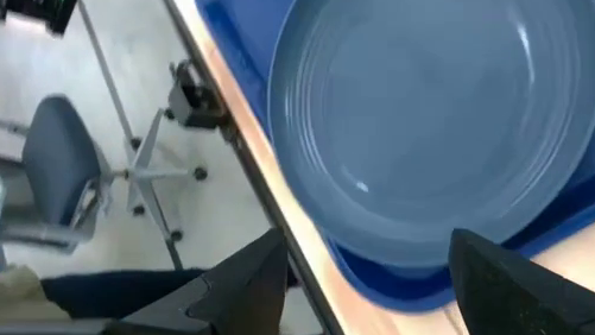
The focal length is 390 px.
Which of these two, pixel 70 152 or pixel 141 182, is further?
pixel 141 182

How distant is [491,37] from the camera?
0.26 meters

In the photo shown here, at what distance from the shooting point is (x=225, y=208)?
77.92 inches

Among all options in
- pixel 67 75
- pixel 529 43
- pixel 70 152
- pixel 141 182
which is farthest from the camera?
pixel 67 75

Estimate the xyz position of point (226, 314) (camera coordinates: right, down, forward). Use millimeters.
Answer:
(-12, 24, 64)

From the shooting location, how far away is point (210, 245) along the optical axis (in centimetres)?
205.6

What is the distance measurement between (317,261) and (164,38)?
7.537ft

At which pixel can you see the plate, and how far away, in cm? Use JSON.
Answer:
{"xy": [437, 120], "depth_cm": 28.6}

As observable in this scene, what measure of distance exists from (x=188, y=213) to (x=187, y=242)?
0.550ft

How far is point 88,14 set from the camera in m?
3.02

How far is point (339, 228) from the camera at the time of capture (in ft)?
1.06

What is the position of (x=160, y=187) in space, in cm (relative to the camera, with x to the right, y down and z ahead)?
(-80.6, 12.0, 238.8)

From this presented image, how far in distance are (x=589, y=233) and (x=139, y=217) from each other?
2.62 meters

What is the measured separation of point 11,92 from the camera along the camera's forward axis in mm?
4006

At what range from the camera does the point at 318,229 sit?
333mm

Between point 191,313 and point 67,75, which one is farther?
point 67,75

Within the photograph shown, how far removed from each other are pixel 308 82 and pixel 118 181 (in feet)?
8.75

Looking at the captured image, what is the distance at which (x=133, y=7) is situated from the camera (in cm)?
259.5
